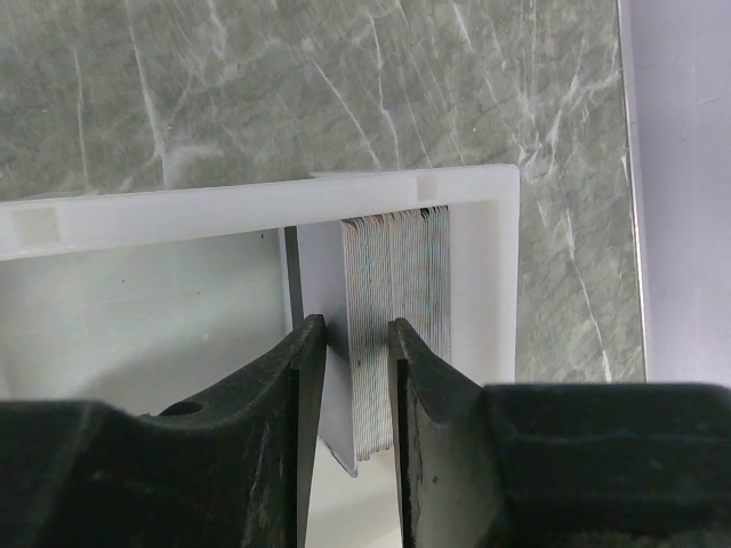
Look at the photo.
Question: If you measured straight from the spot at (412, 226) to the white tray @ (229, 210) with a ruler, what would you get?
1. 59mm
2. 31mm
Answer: 1

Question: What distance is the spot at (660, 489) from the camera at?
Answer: 30mm.

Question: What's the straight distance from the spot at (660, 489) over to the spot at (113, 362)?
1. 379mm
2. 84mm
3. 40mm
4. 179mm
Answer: 4

